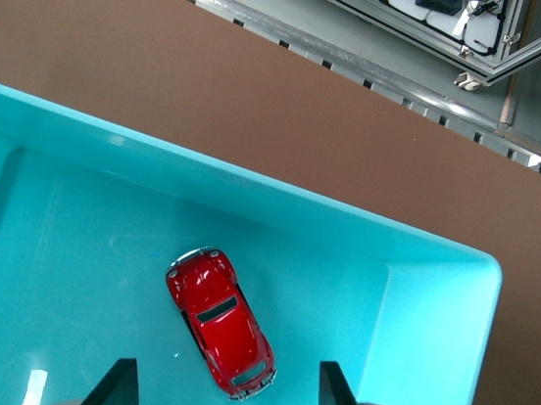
The span of the toy from edge to edge is forty-three millimetres.
Tip to tip, the toy measures about one hundred eleven millimetres.
The box at pixel (430, 323) and the toy at pixel (221, 325) are one hundred forty-three millimetres apart.
